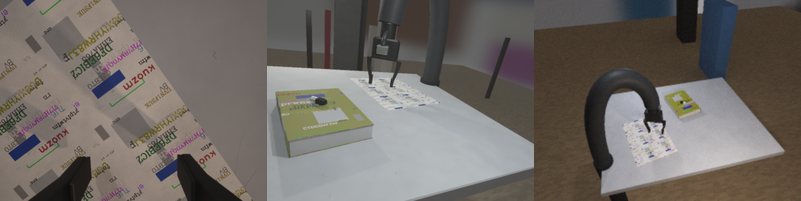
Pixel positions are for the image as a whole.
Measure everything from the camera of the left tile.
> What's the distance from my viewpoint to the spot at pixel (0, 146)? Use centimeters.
13.7 cm
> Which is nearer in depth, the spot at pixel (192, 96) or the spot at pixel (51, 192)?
The spot at pixel (51, 192)
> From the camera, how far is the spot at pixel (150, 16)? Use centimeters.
12.5 cm
